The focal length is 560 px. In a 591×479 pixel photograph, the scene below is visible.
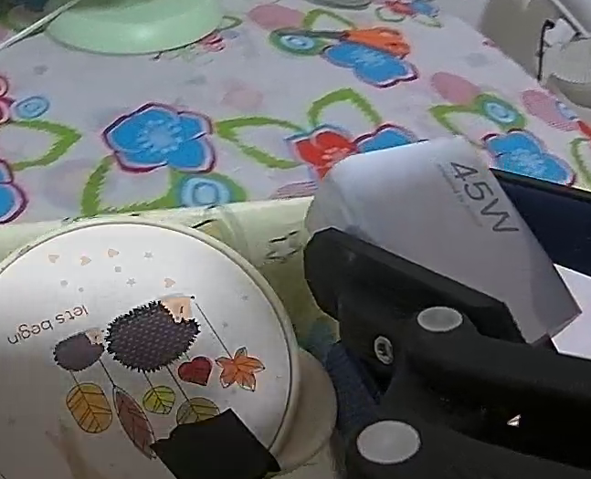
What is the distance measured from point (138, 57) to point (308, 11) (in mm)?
196

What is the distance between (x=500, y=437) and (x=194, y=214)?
145mm

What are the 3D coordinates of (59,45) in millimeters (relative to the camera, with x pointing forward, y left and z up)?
(443, 203, 173)

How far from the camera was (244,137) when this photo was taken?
385 millimetres

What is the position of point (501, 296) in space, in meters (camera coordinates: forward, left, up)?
(0.115, -0.045, -0.013)

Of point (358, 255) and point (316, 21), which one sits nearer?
point (358, 255)

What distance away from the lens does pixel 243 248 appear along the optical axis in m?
0.207

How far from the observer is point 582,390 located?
6.3cm

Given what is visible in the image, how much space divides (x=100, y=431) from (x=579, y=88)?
2.902 feet

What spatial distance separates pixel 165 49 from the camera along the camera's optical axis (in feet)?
1.486

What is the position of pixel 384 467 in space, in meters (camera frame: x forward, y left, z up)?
(0.060, -0.011, -0.026)

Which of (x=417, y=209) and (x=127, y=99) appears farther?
(x=127, y=99)

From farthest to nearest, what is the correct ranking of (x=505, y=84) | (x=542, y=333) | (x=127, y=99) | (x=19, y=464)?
(x=505, y=84) > (x=127, y=99) > (x=542, y=333) > (x=19, y=464)

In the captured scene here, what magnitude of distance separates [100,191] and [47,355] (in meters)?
0.239

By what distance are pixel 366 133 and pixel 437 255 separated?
0.305 m

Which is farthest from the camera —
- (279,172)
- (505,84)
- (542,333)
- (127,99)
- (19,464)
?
(505,84)

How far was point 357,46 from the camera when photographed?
504 millimetres

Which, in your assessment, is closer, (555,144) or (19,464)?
(19,464)

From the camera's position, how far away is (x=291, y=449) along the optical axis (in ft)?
0.361

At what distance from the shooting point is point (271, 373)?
11.6cm

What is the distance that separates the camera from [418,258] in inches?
4.54

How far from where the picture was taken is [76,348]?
108 millimetres

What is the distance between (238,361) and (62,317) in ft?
0.126
